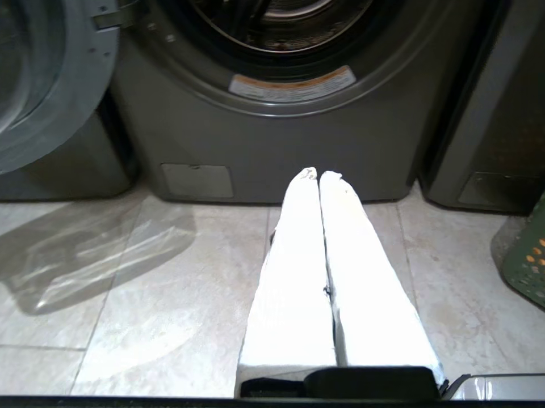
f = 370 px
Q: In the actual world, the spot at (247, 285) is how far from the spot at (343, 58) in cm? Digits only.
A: 51.1
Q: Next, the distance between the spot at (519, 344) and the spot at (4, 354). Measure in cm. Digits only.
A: 102.8
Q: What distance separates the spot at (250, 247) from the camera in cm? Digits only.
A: 89.2
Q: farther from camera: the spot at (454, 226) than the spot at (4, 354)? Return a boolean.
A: True
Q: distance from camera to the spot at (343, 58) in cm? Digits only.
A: 68.6
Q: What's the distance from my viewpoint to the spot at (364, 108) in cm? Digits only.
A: 73.0
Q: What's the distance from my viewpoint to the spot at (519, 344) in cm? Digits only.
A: 72.4
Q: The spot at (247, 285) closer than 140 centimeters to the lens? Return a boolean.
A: True
